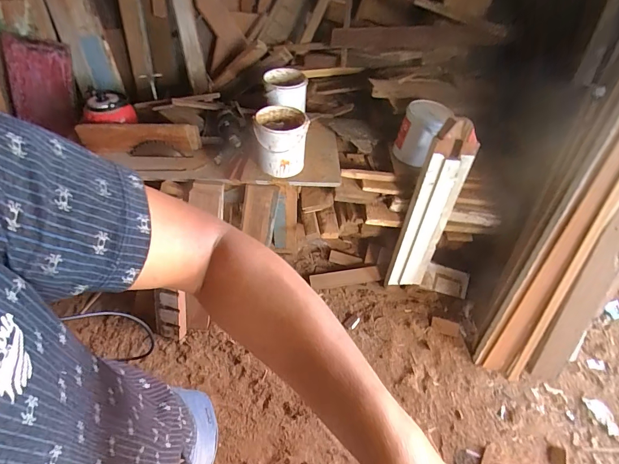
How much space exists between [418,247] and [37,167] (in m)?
1.42

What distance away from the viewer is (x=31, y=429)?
18.4 cm

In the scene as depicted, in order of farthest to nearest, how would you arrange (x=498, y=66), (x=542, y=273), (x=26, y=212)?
1. (x=498, y=66)
2. (x=542, y=273)
3. (x=26, y=212)

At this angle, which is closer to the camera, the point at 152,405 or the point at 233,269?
the point at 233,269

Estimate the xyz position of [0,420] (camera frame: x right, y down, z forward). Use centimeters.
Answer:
(-15.4, 9.4, 16.8)

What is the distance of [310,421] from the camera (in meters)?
1.30

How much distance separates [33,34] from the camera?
145.7cm

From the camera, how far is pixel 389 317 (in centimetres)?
157.7

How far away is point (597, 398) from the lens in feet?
4.80

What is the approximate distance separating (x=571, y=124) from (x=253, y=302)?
1396 mm

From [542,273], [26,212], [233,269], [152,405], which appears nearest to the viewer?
[26,212]

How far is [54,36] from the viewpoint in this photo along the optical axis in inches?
58.47

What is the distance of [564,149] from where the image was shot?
126.3 centimetres

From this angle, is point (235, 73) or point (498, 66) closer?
point (498, 66)

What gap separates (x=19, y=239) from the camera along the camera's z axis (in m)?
0.19

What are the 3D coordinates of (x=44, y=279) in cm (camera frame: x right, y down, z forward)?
(-16.7, 3.0, 21.4)

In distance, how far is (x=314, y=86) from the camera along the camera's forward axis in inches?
68.24

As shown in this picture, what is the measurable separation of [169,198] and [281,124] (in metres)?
1.00

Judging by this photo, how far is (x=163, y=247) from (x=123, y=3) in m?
1.83

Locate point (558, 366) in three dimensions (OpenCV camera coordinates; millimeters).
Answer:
(1022, 555, 1494)

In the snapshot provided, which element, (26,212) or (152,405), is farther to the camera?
(152,405)

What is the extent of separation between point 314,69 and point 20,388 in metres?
1.74

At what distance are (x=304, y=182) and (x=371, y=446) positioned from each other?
1138mm
